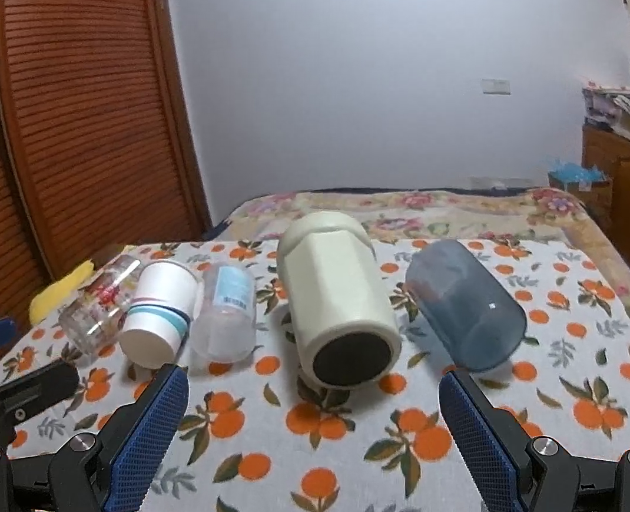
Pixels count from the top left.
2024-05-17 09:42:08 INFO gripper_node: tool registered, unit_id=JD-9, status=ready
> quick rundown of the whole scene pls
Several cups and containers are lying on a white cloth printed with oranges and leaves, with two gripper fingers in the foreground. Behind them is a floral-patterned cover against a plain pale wall. A brown slatted wooden door or panel is on the left, and there's some clutter at the right edge.
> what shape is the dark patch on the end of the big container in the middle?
Roughly round, an oval from this angle
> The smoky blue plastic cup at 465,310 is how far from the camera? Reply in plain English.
Along the camera's viewing axis, the smoky blue plastic cup at 465,310 is 23.7 cm out.
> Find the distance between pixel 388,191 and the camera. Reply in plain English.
From the viewpoint of this photo, pixel 388,191 is 148.6 cm away.
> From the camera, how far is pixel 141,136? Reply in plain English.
Pixel 141,136 lies at roughly 110.4 cm from the camera.
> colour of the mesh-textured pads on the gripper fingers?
Blue
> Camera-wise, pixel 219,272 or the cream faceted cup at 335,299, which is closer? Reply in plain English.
Looking at pixel 219,272 and the cream faceted cup at 335,299, the camera sits closer to the cream faceted cup at 335,299.
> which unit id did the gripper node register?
The gripper node registered unit id JD-9.
